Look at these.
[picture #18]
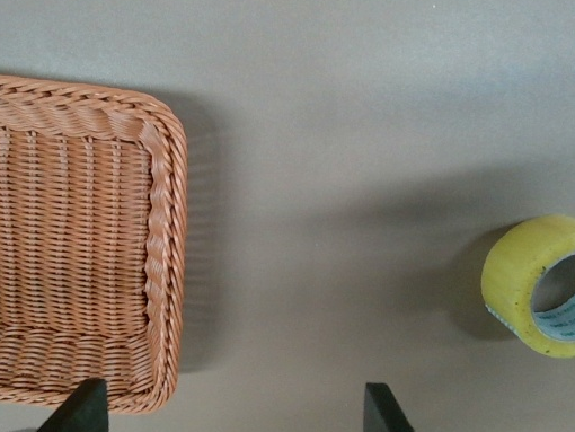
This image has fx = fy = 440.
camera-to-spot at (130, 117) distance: 0.29 m
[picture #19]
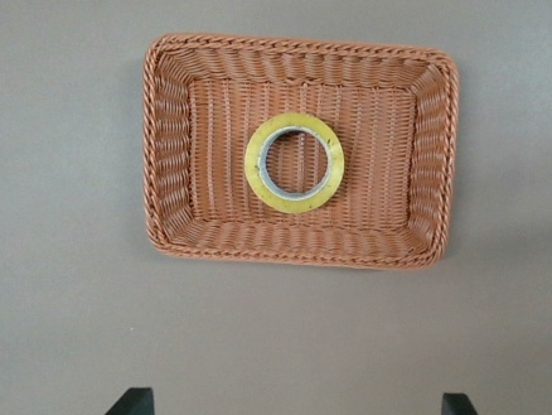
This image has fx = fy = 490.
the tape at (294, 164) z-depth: 0.61 m
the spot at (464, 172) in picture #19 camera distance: 0.59 m
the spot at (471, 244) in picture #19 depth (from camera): 0.60 m
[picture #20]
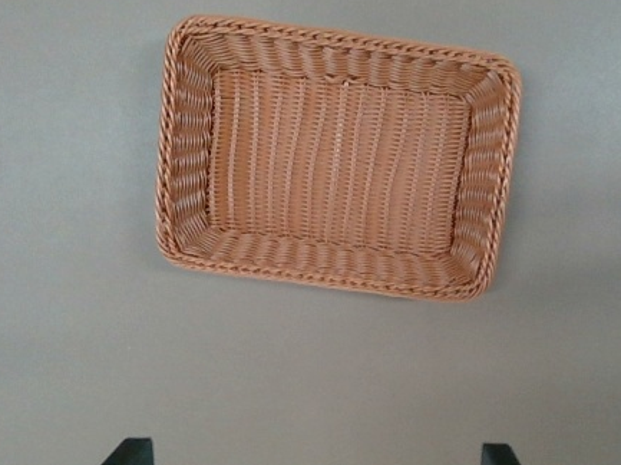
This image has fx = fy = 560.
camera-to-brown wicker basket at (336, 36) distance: 0.54 m
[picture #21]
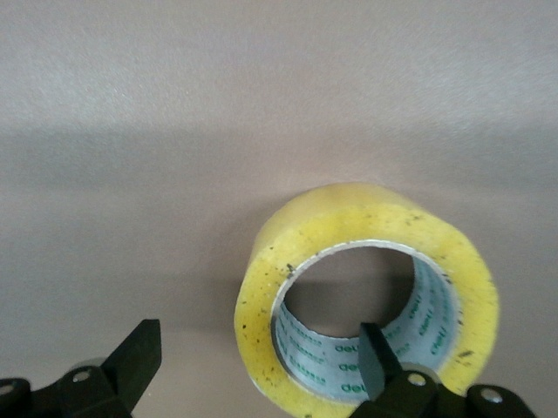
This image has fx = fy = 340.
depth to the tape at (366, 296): 0.19 m
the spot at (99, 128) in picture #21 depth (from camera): 0.17 m
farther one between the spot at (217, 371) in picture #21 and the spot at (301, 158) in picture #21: The spot at (217, 371) in picture #21
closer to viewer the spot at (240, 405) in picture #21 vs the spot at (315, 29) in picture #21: The spot at (315, 29) in picture #21
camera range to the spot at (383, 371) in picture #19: 0.63 m
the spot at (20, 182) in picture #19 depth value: 0.65 m
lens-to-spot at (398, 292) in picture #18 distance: 0.39 m
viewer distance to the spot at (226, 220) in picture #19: 0.62 m
